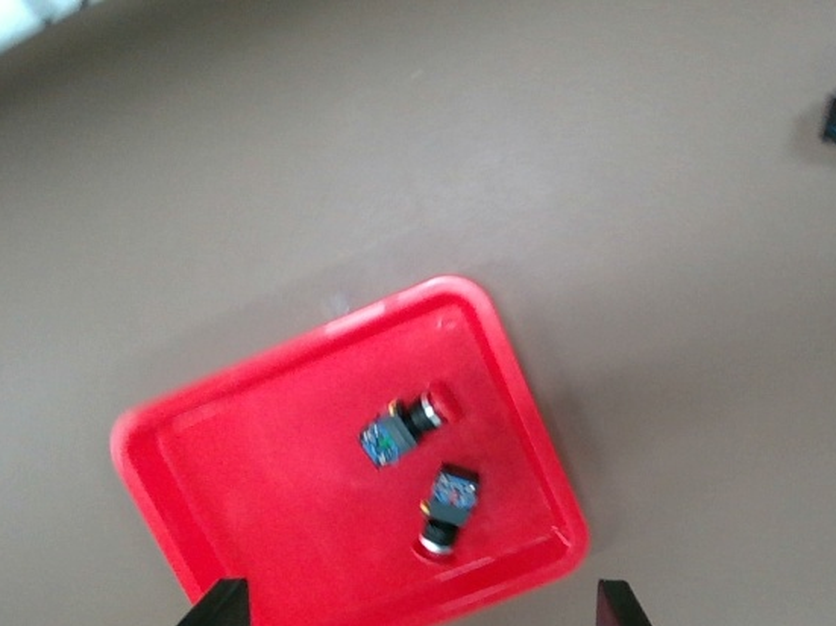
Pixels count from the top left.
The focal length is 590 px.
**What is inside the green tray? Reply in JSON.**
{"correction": "The tray is red, not green.", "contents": "two push-button switches with red caps"}

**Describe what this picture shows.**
A shallow plastic container holding small electrical push-button parts sits on a plain grey-beige surface, with dark gripper tips at the bottom edge.

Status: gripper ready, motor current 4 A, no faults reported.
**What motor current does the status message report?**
4 A

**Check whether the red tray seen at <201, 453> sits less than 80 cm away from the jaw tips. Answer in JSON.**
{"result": true}

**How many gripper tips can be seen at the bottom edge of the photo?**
There are two gripper tips at the bottom edge.

